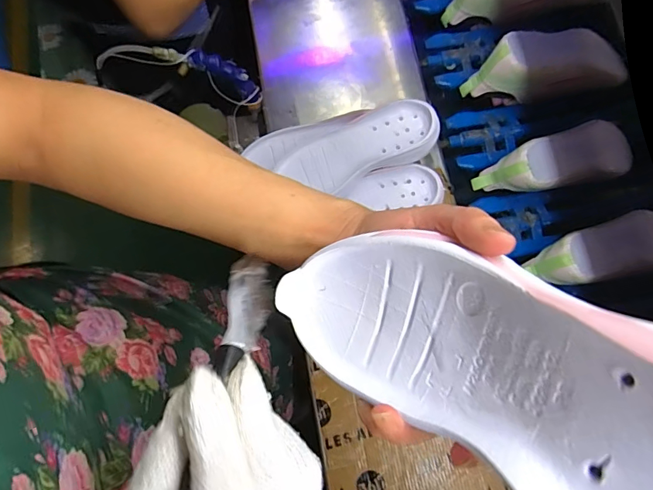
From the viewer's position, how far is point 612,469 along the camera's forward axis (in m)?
0.147

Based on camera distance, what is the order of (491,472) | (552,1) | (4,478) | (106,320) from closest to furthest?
(4,478), (106,320), (491,472), (552,1)

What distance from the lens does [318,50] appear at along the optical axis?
0.663m

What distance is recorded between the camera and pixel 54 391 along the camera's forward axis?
230 mm

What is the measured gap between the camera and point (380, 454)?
53.9cm

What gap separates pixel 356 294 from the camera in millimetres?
252

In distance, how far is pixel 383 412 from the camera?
0.204 meters

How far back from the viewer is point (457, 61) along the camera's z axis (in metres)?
0.668

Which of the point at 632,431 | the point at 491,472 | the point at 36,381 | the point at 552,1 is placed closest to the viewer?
the point at 632,431

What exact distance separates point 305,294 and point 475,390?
11.0 centimetres

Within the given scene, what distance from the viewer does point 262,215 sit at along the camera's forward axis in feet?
0.901

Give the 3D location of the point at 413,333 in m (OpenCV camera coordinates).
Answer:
(0.045, 0.045, 0.226)

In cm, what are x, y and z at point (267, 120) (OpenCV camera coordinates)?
(-8.6, -18.0, 64.2)

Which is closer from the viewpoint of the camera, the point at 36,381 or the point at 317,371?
the point at 36,381

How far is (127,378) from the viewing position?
1.080 ft

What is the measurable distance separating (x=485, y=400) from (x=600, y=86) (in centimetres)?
60.9

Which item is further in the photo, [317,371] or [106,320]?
[317,371]

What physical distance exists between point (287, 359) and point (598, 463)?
0.525 meters

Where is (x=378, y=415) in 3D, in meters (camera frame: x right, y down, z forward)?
(0.024, 0.079, 0.204)

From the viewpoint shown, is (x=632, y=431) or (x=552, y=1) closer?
(x=632, y=431)

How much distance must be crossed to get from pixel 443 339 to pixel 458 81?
561 millimetres

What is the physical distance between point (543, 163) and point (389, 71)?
9.74 inches

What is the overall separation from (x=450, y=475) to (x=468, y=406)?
0.400 meters
